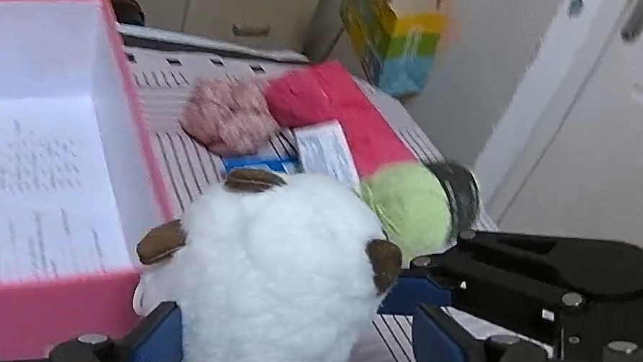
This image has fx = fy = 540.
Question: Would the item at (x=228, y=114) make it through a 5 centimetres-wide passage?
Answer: no

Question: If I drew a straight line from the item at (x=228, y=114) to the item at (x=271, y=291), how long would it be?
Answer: around 34.1 centimetres

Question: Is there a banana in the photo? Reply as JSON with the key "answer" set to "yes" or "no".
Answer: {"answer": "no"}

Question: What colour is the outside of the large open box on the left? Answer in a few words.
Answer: Pink

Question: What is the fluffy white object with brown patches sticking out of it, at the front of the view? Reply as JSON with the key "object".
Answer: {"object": "plush toy"}

